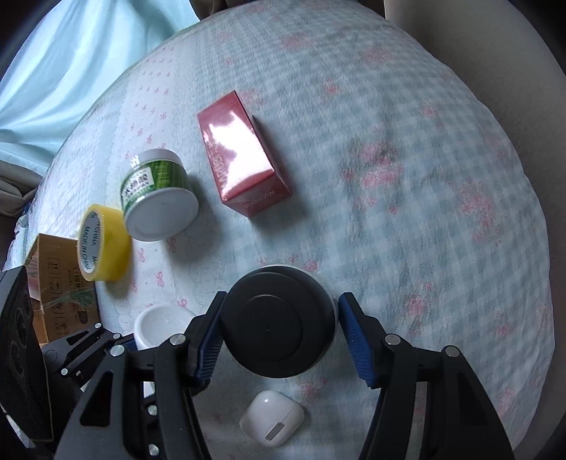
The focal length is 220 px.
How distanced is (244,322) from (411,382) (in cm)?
6.9

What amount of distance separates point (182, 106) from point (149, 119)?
6.5 centimetres

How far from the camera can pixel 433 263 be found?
0.130 m

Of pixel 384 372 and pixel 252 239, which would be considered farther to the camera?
pixel 252 239

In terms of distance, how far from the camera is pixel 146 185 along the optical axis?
0.137 meters

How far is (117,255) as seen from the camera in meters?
0.194

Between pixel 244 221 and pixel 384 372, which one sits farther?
pixel 244 221

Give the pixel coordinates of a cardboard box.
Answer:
(57, 279)

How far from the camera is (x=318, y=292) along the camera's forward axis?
0.091 metres

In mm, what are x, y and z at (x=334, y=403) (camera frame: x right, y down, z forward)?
(40, 127, 133)

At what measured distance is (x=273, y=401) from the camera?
0.451 ft

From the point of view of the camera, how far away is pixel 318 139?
0.165m

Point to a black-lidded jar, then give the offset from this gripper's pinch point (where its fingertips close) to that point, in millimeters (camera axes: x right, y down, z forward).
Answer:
[279,325], offset (-2, -3, -46)

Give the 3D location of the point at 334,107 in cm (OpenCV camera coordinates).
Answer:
(4.6, -12.2, 16.5)

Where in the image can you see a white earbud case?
(272, 421)

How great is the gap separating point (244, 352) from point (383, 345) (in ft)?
0.191

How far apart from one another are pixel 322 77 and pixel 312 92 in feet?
0.084

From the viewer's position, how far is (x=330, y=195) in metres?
0.158

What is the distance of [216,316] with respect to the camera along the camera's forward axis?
9.1 cm

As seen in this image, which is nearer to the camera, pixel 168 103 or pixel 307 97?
pixel 307 97
